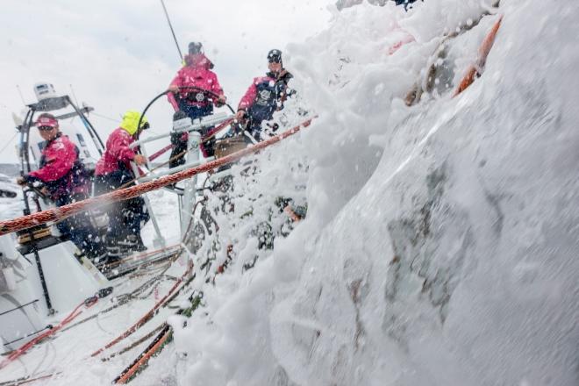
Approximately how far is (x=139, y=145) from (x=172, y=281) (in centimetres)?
228

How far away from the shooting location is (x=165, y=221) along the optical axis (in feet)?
76.2

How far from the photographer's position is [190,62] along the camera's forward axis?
22.8ft

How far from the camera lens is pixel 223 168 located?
4.57m

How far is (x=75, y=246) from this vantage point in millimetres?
5695

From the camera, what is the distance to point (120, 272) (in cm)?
621

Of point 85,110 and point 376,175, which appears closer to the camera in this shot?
point 376,175

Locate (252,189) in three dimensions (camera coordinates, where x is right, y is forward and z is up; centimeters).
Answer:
(-33, 299, 3)

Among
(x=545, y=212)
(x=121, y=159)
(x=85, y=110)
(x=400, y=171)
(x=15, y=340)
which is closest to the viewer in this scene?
(x=545, y=212)

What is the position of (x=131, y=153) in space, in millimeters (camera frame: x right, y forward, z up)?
(-2910, 6211, 717)

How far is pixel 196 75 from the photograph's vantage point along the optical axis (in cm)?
686

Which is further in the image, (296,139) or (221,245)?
(221,245)

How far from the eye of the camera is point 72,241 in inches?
236

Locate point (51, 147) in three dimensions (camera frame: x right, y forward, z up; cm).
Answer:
(-436, 619, 83)

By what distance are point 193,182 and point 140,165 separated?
54.3 inches

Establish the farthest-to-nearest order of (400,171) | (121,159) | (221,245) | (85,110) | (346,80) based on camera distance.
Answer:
1. (85,110)
2. (121,159)
3. (221,245)
4. (346,80)
5. (400,171)

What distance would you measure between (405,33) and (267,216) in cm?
154

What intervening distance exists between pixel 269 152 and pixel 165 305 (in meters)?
2.31

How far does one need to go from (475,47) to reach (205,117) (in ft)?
14.6

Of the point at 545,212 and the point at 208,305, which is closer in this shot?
the point at 545,212

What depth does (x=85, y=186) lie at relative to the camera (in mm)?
6750

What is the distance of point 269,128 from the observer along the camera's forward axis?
4.69 m

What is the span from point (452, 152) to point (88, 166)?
8.50 m
